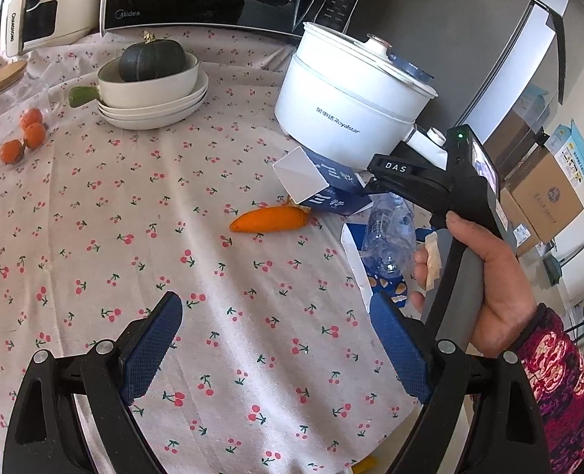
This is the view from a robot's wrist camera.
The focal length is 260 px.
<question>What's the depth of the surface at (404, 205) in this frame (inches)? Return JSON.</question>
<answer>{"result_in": 11.0}</answer>
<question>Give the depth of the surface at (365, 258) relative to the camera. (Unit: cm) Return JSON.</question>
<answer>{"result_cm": 25.9}</answer>
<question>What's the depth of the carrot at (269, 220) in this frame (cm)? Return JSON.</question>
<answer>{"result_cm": 24.7}</answer>
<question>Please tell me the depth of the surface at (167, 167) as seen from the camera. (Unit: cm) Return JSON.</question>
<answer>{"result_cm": 26.6}</answer>
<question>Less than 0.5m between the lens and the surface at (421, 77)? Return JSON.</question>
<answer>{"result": true}</answer>
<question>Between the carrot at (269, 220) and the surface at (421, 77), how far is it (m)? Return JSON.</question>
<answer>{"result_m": 0.320}</answer>
